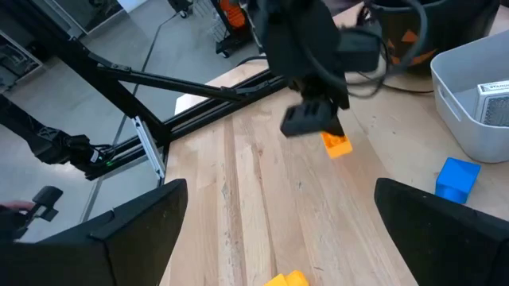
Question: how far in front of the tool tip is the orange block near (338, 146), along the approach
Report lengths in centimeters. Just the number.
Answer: 23.5

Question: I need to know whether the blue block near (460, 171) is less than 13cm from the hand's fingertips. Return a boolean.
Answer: False

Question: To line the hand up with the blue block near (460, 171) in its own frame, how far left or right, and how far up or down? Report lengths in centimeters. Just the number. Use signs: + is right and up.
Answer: [+22.2, -7.4]

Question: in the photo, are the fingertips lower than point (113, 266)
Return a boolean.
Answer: False

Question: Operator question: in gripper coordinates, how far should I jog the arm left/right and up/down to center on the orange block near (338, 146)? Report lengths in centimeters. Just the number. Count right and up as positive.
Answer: [+10.3, -7.1]

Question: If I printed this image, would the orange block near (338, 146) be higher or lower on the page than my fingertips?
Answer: Higher

